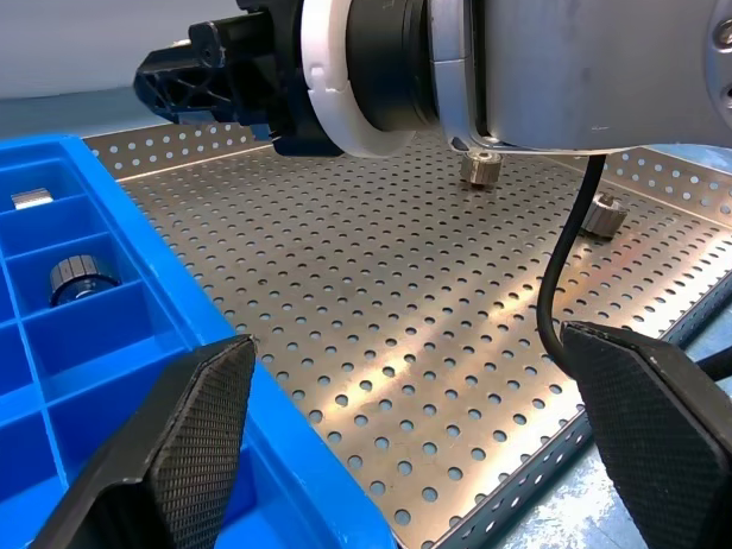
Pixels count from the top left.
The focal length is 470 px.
nearer the camera? the spot at 209,69 or the spot at 189,399
the spot at 189,399

how far away is the spot at 491,13 from the camera in this shot
Roughly is fine.
approximately 0.10m

The spot at 600,250 is how far from the camera? Roughly is fine.
approximately 0.36m

how far away is the spot at 281,317 from the spot at 491,13
Roughly is fine.
approximately 0.20m

the spot at 258,55 or the spot at 667,308 nearer to camera
the spot at 258,55

Please determine how far apart the spot at 600,250 and the spot at 209,69 are. Roughly is fine.
approximately 0.32m

depth from camera for the spot at 281,317
Roughly is fine.
approximately 0.27m

